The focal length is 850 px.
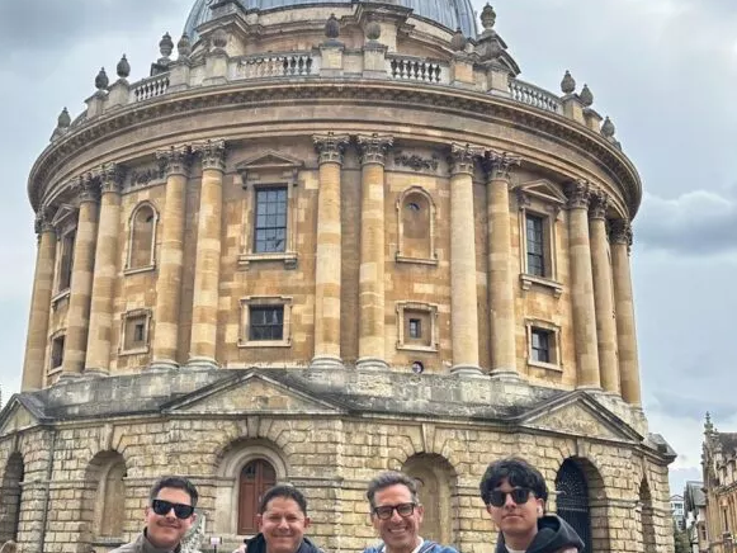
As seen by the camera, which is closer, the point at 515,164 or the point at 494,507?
the point at 494,507

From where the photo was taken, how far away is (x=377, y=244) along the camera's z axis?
27.4m

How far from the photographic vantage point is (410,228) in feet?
94.0

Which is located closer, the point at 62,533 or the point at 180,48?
the point at 62,533

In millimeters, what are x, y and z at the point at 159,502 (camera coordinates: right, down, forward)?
(-1147, 1242, 4530)

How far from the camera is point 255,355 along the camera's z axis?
87.8ft

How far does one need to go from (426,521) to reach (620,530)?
6.60 meters

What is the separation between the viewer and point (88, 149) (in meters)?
31.3

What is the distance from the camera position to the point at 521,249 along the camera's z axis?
30.0 m

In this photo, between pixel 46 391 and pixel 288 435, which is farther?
pixel 46 391

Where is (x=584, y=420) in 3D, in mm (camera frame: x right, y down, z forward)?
(6743, 4553, 27434)

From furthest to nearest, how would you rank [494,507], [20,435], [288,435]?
[20,435] → [288,435] → [494,507]

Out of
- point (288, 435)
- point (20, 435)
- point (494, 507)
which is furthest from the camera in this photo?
point (20, 435)

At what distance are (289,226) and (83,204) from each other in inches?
346

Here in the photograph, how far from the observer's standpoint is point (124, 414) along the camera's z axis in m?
26.0

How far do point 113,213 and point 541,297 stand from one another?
1536 cm

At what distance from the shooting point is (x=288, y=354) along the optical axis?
26.6m

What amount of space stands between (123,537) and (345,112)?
15229mm

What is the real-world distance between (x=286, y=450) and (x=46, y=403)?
9.79 meters

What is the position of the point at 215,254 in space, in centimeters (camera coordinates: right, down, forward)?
(-501, -73, 2737)

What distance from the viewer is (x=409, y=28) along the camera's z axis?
115 feet

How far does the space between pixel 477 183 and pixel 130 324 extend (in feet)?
42.1

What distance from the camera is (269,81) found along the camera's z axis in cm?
2789
